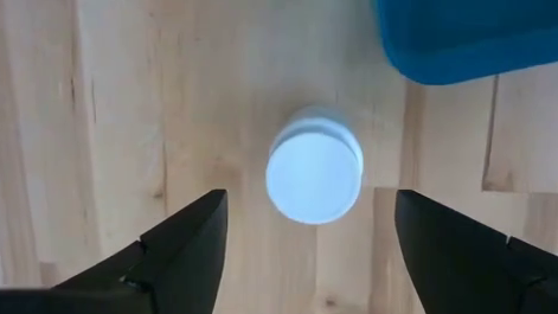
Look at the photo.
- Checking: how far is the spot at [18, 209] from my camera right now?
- 9.6 inches
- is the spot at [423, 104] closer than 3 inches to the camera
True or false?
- false
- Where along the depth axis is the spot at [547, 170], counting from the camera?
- 7.9 inches
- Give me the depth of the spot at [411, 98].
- 7.9 inches
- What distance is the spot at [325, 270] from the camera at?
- 9.0 inches
